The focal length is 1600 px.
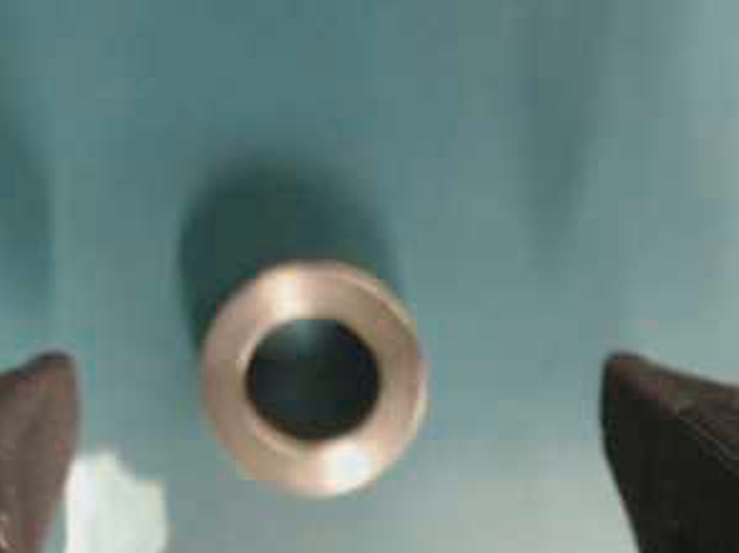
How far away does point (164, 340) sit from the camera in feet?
0.55

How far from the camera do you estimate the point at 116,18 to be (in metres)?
0.16

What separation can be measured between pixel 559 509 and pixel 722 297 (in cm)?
2.9

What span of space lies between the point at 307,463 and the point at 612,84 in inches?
1.99

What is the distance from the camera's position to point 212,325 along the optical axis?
0.549ft

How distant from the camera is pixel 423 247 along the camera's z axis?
16.7 centimetres

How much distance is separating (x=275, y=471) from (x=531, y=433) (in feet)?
0.09

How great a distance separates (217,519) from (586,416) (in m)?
0.04

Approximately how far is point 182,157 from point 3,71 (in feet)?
0.07

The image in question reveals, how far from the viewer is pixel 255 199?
165 mm

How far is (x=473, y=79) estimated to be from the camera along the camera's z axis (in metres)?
0.17

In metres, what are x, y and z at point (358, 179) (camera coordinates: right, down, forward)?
(-0.001, -0.010, 0.166)

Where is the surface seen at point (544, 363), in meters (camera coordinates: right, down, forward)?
(0.019, 0.009, 0.170)

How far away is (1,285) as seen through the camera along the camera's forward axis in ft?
0.54

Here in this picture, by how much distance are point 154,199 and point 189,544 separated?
0.122 feet

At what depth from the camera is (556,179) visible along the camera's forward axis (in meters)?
0.17

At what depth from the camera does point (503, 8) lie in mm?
164

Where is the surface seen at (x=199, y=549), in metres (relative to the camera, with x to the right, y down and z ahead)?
(-0.018, 0.029, 0.172)
